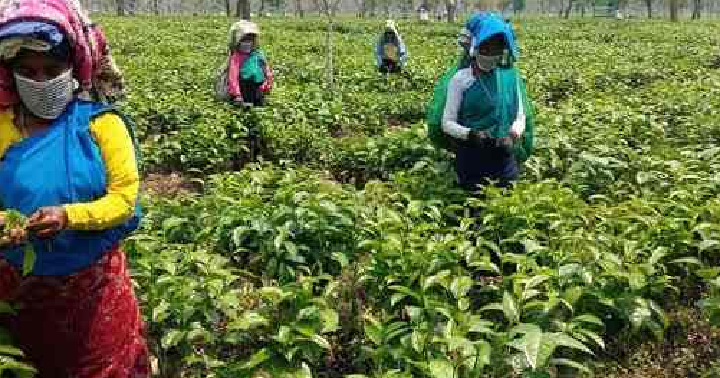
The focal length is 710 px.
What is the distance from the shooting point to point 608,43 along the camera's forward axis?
18288 millimetres

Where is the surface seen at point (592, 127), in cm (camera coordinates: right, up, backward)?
(214, 57, -648)

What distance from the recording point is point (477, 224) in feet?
14.1

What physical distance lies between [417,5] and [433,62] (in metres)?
64.4

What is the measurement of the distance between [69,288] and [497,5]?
187 feet

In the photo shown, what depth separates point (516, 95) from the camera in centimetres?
431

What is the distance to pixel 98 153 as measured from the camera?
7.51 ft

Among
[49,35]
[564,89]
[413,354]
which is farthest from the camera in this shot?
[564,89]

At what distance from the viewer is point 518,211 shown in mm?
3768

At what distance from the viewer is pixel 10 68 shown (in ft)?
7.16

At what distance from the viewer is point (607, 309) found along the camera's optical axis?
2.95 metres

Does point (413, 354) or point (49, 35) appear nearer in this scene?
point (49, 35)

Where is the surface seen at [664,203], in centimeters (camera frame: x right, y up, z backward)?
(174, -8, -401)

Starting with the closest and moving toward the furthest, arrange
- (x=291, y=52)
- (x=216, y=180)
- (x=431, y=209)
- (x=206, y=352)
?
(x=206, y=352) < (x=431, y=209) < (x=216, y=180) < (x=291, y=52)

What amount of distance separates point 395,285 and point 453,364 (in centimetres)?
87

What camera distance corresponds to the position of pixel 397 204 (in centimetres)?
424

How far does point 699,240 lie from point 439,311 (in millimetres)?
1704

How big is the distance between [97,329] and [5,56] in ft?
3.07

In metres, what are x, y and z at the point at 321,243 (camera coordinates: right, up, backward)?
(-0.21, -0.29, -3.83)

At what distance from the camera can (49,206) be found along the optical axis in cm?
213

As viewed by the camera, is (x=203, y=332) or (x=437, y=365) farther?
(x=203, y=332)

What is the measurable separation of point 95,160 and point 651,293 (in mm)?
2532

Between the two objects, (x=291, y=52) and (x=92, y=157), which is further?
(x=291, y=52)
